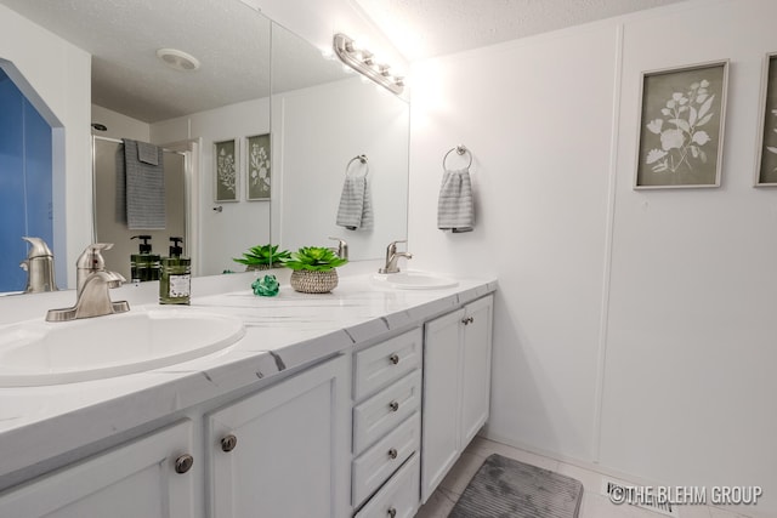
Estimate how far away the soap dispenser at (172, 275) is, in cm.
105.5
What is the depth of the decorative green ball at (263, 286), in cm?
128.3
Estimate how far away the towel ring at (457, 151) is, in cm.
196.7
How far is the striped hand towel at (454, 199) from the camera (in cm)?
192.2
